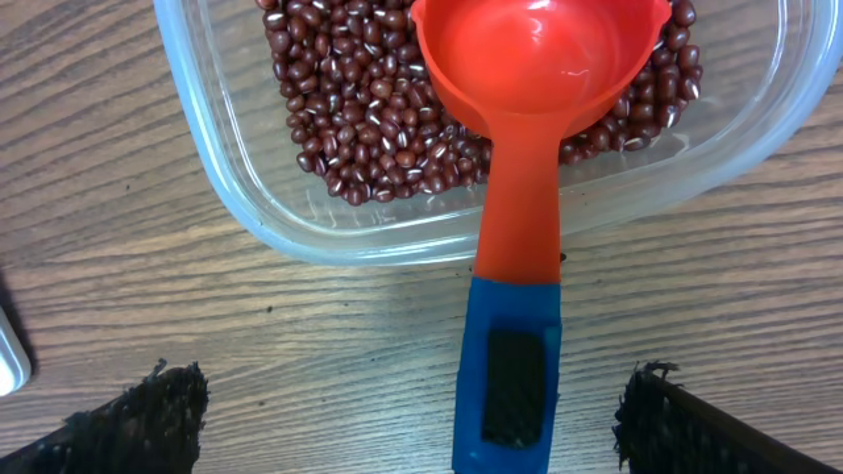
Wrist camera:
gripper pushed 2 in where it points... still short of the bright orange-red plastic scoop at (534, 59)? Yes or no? yes
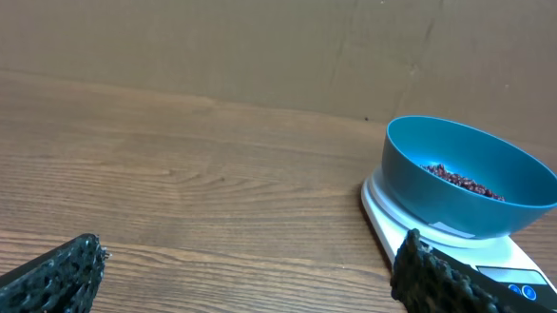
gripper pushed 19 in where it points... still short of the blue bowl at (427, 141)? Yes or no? no
